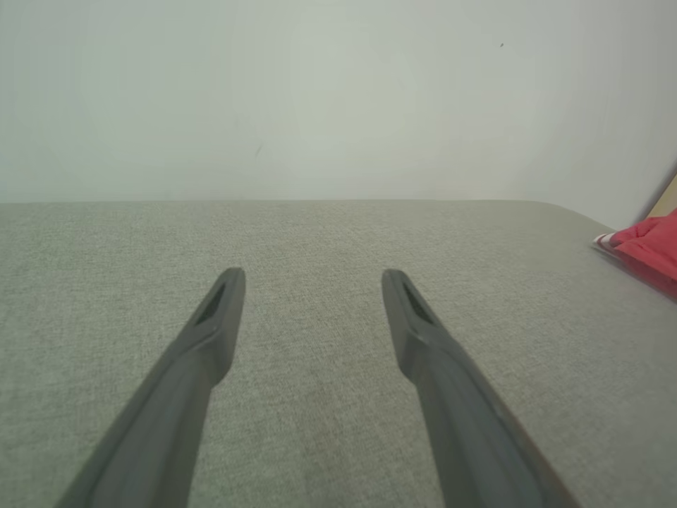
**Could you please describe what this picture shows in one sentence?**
Two dark gripper fingers reach out over a mostly empty grey surface in front of a pale wall, with a red fabric-like item at the right edge.

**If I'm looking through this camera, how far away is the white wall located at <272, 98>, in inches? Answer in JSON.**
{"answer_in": 17.8}

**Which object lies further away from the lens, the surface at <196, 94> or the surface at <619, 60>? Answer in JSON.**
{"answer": "surface at <619, 60>"}

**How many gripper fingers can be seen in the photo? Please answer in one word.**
Two

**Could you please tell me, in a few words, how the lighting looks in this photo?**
Soft and slightly dim

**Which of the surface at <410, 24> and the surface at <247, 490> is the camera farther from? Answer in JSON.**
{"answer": "surface at <410, 24>"}

